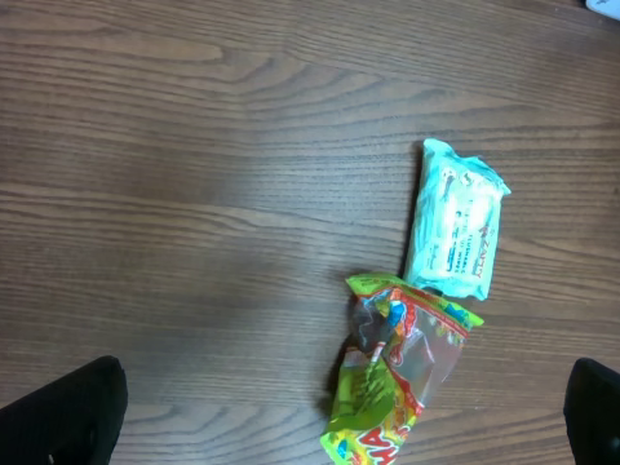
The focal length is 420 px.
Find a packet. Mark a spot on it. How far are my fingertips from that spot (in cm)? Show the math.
Where the fingertips would meet: pixel (335, 382), depth ~ 9.5 cm
Packet: pixel (463, 189), depth ~ 33.6 cm
Forward = object depth - fingertip depth = 33.6 - 9.5 = 24.1 cm
Right of the fingertips ~ 9.9 cm
Down from the fingertips ~ -6.9 cm
Distance = sqrt(forward**2 + right**2 + down**2) = sqrt(24.1**2 + 9.9**2 + (-6.9)**2) = 27.0 cm
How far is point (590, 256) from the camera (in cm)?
40.1
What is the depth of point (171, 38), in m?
0.316
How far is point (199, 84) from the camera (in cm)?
32.2
